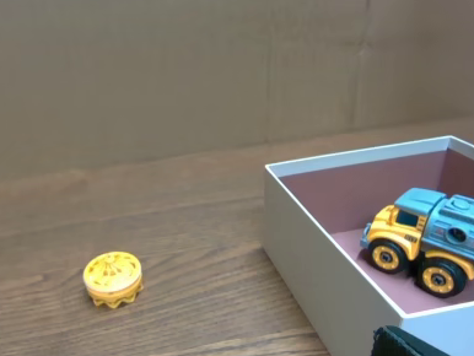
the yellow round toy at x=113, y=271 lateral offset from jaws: Left: 5.7cm
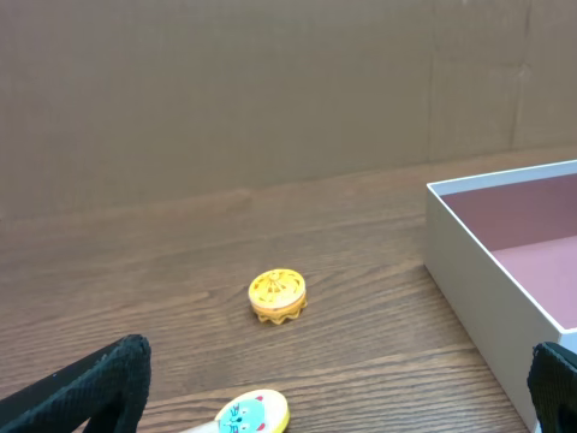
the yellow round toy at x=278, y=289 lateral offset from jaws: Left: 5.7cm
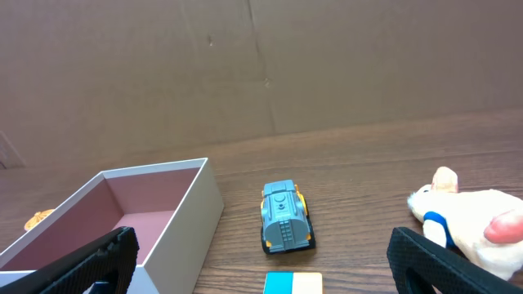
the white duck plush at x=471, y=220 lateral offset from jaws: Right: 19.4cm
